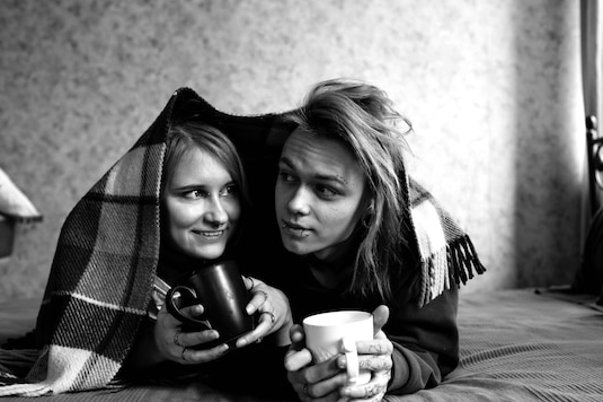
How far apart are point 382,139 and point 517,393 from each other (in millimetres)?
454

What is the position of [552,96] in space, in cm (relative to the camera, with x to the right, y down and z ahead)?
(114, -47, 273)

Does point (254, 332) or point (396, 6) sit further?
point (396, 6)

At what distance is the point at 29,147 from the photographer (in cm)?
257

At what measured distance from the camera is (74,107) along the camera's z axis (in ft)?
8.43

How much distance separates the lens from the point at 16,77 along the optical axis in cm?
256

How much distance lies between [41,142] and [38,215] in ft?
1.15

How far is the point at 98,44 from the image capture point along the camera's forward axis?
8.41 feet

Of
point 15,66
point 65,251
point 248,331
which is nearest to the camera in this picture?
point 248,331

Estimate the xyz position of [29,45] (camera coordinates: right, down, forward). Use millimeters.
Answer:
(-1163, -664, 2548)

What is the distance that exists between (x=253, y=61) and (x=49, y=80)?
34.7 inches

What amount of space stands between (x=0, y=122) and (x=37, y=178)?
0.29m

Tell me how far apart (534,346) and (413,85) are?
5.53 ft

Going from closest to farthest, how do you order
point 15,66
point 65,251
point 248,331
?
1. point 248,331
2. point 65,251
3. point 15,66

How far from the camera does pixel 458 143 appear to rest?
2.72 m

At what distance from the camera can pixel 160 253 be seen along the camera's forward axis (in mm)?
1149

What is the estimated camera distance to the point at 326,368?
0.81 metres

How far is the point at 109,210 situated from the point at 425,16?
2.02 m

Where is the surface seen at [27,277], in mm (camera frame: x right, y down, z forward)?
(-1209, 336, 2613)

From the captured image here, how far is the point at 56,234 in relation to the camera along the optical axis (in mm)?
2606

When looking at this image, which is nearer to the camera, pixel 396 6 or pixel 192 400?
pixel 192 400

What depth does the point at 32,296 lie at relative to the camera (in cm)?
260

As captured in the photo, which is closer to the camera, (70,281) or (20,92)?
(70,281)
